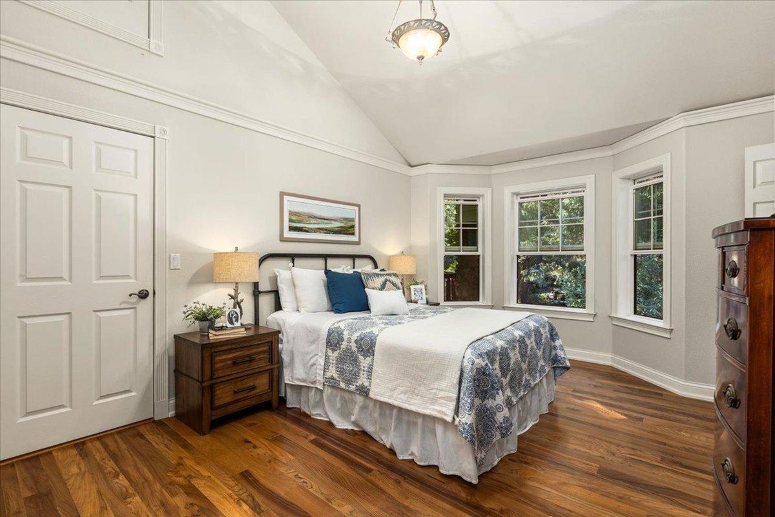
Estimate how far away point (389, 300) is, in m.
3.336
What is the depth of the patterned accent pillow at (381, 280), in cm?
363.3
